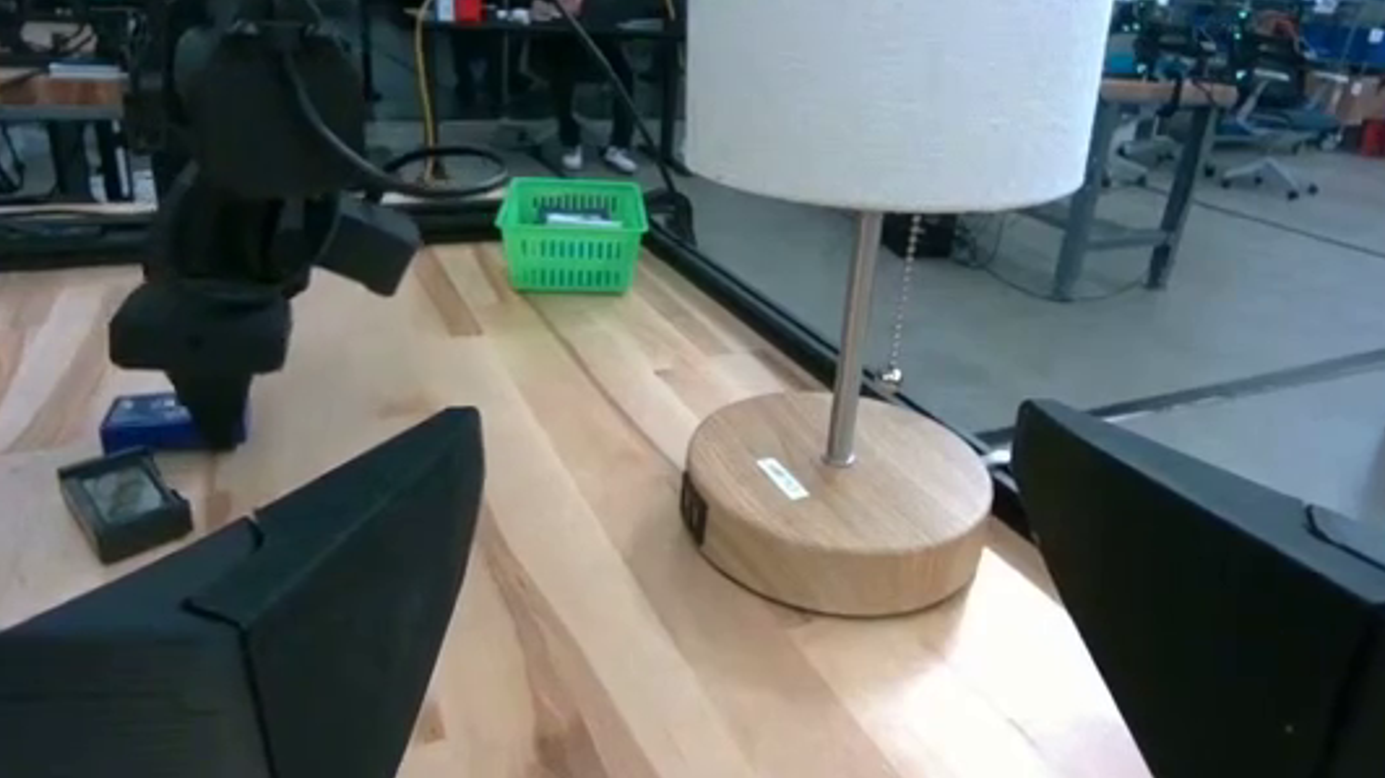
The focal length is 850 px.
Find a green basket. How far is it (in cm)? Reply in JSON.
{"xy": [571, 258], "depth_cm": 64.3}
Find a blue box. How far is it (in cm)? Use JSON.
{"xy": [149, 420], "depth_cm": 40.8}
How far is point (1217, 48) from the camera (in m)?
3.123
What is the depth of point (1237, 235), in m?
4.339
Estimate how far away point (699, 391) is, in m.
0.520
